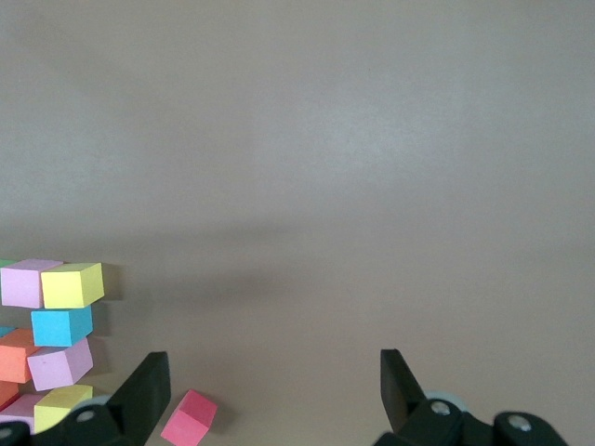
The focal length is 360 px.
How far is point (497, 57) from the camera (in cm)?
55.7
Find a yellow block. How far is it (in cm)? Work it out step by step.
Pixel: (71, 285)
Opposite edges: (71, 263), (74, 308)
Size in the image = √((74 - 71)² + (308 - 263)²) = 45 px
Real size ≈ 7.4 cm
Distance from the camera = focal length · real size / size in the image = 360 · 7.4 / 45 = 59.2 cm
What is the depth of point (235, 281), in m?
0.61
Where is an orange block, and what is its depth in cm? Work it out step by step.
Pixel: (17, 346)
Opposite edges: (19, 329), (19, 382)
Size in the image = 382 - 329 = 53 px
Real size ≈ 8.9 cm
Distance from the camera = focal length · real size / size in the image = 360 · 8.9 / 53 = 60.5 cm
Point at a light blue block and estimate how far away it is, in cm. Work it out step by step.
Pixel: (57, 327)
Opposite edges: (61, 310), (64, 346)
Size in the image = √((64 - 61)² + (346 - 310)²) = 36 px
Real size ≈ 6.0 cm
Distance from the camera = focal length · real size / size in the image = 360 · 6.0 / 36 = 60.0 cm
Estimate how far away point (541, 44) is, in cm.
55.3
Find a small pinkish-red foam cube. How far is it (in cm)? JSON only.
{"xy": [191, 420], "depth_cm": 58.7}
